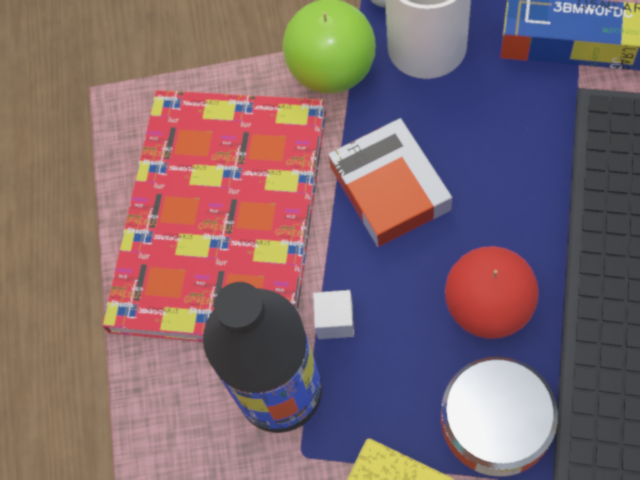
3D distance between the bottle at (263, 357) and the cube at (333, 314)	0.152 m
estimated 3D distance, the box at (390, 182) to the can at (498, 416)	0.216 m
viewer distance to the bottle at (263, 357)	0.613 m
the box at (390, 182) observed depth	0.804 m
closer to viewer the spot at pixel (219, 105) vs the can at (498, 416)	the can at (498, 416)
